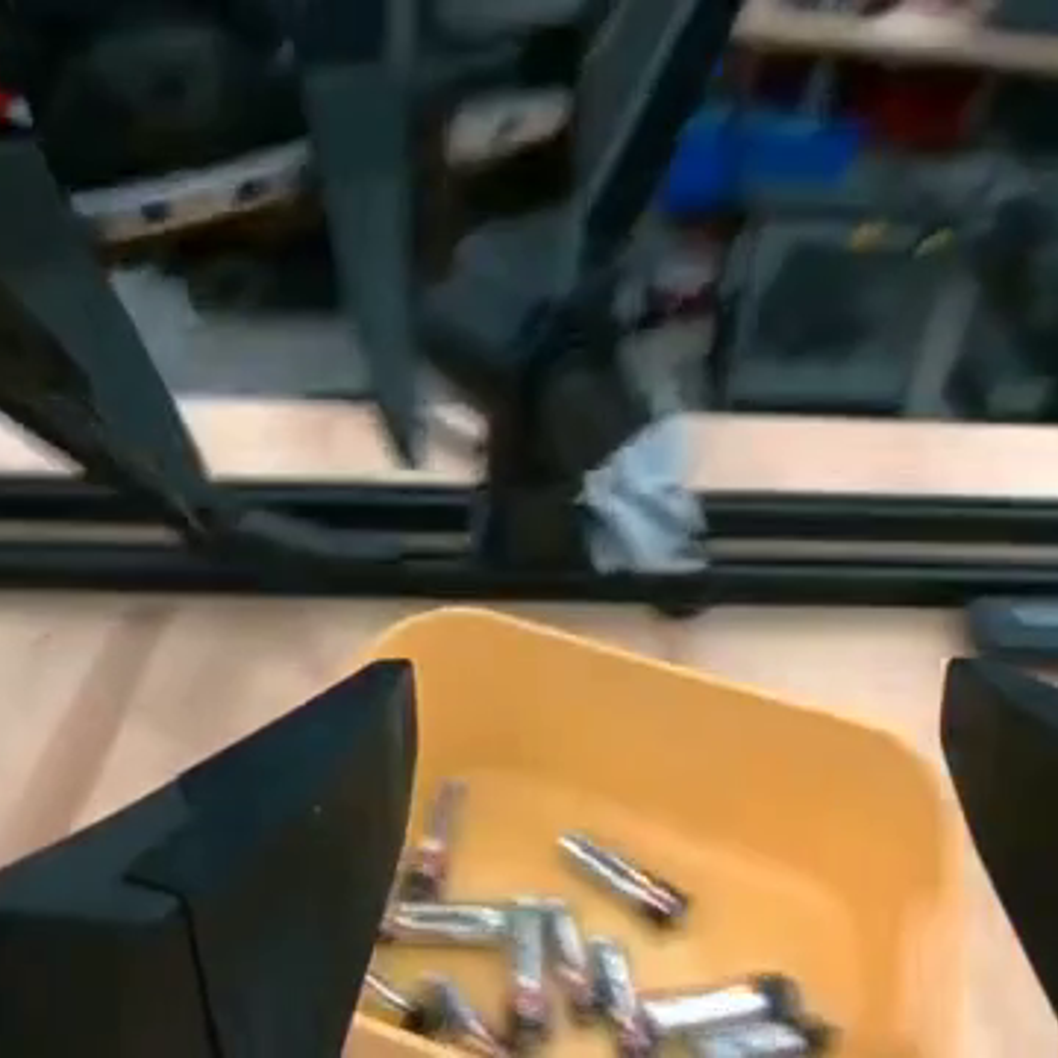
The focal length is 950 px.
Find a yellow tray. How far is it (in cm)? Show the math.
Location: (759, 797)
Opposite edges: (630, 950), (719, 683)
Apparent span = √((719 − 630)² + (950 − 683)²) = 281 px
Actual span ≈ 9.9 cm
Depth = focal length × actual span ÷ apparent span = 950 × 9.9 ÷ 281 = 33.5 cm
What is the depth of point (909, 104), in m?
2.88
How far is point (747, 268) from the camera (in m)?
2.08
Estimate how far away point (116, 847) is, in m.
0.06
